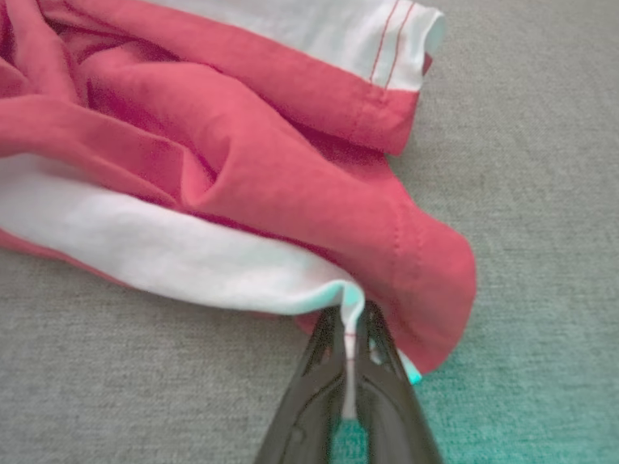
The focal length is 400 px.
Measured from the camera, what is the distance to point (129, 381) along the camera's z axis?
10.1cm

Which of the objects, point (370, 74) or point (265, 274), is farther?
point (370, 74)

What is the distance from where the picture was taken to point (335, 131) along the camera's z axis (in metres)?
0.13

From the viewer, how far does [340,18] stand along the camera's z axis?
12.7 cm

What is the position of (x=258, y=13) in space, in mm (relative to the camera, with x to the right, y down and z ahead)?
(-15, -67, 132)

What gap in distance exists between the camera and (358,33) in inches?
4.96

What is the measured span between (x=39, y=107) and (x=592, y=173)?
17.5 cm

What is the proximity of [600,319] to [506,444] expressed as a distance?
1.85 inches

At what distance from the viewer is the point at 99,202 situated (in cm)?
11.2

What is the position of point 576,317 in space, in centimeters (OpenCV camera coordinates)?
(7.5, 2.4, 10.3)

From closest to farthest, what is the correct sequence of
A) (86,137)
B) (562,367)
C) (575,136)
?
(562,367) < (86,137) < (575,136)

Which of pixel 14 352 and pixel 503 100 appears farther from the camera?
pixel 503 100

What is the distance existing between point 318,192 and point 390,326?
0.04 meters

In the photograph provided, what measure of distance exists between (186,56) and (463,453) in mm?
141

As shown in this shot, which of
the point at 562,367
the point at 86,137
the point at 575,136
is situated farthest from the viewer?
the point at 575,136

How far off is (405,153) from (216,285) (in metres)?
0.09

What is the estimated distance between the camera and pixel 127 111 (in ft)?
0.46

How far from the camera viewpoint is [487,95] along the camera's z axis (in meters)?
0.17

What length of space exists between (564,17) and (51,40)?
0.26 metres

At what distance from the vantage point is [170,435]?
0.305 ft

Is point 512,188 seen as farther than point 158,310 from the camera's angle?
Yes

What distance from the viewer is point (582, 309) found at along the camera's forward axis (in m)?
0.10

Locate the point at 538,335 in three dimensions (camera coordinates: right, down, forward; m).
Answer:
(0.062, 0.028, 0.101)
